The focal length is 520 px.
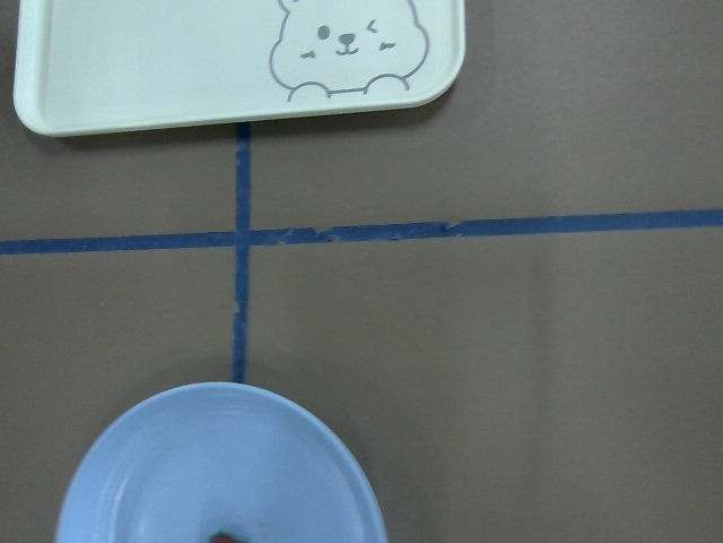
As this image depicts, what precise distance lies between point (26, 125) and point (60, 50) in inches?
2.32

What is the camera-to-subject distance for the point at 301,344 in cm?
32.1

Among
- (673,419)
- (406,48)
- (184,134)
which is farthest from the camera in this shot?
(184,134)

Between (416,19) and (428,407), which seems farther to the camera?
(416,19)

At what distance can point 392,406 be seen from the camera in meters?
0.308

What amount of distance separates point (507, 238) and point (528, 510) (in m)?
0.154

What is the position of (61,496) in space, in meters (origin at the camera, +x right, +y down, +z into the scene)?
(-0.195, 0.147, 0.337)

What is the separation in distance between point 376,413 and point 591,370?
124mm

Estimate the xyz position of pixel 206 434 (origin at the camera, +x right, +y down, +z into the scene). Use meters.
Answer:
(-0.096, 0.101, 0.319)

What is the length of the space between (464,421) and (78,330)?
256mm

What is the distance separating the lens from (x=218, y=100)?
0.342 meters

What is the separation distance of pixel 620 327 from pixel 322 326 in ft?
0.561

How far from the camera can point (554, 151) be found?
1.005 feet

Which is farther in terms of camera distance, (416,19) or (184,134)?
(184,134)

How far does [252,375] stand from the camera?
1.062 feet

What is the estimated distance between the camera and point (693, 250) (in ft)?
0.948

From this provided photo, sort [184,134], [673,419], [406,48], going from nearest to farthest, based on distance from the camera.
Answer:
1. [673,419]
2. [406,48]
3. [184,134]

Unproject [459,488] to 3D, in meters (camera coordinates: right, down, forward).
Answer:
(0.055, 0.124, 0.298)

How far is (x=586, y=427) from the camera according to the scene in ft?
0.952

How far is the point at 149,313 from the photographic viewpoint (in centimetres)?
33.9

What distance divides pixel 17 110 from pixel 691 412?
0.464 meters

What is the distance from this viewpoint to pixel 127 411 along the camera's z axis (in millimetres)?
335

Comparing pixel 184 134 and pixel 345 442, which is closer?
pixel 345 442
